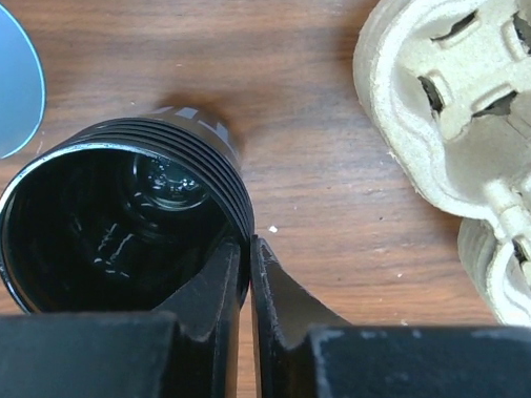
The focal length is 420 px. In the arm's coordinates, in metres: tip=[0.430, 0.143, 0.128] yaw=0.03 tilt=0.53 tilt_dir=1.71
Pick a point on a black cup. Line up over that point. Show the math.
Black cup: at (106, 224)
Spot straight below the gripper: (250, 214)
Gap right in the image ≈ -0.070 m
Gap up in the image ≈ -0.014 m
Image right, in the arm's axes = (cos(yaw), sin(yaw)) = (cos(0.03), sin(0.03)) = (1.000, 0.030)
Image up, in the arm's axes = (-sin(yaw), cos(yaw)) = (-0.030, 1.000)
Move = gap right × image right + gap up × image up = -0.070 × (1.000, 0.030) + (-0.014) × (-0.030, 1.000) = (-0.070, -0.016) m
Goal = tip + move = (0.430, 0.143) + (-0.070, -0.016) = (0.360, 0.127) m
Length of the move = √((-0.070)² + (-0.016)²) = 0.072 m
Lined up before the move (within 0.02 m)? 0.072 ≥ 0.02, so no
